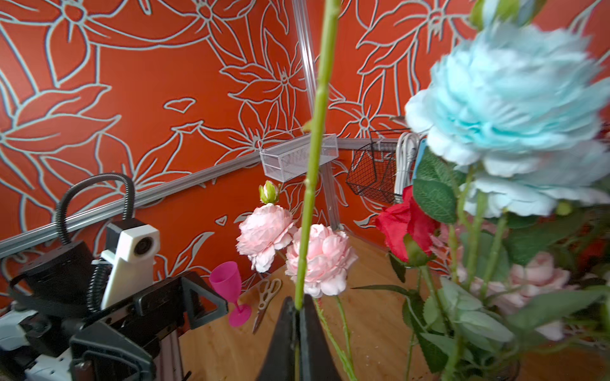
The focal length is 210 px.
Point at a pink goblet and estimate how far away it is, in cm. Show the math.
Location: (225, 279)
Endpoints: (220, 264), (240, 325)
Size in the image = √((240 - 220)² + (325 - 264)²) = 64 px
Actual size ≈ 19.2 cm
Distance = focal length × actual size / size in the image = 210 × 19.2 / 64 = 63.0 cm
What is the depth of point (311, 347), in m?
0.066
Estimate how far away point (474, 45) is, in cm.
10.0
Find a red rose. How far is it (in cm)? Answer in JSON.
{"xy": [403, 220], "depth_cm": 19.8}
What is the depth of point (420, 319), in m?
0.201
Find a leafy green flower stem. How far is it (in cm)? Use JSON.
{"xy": [481, 196], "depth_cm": 13.8}
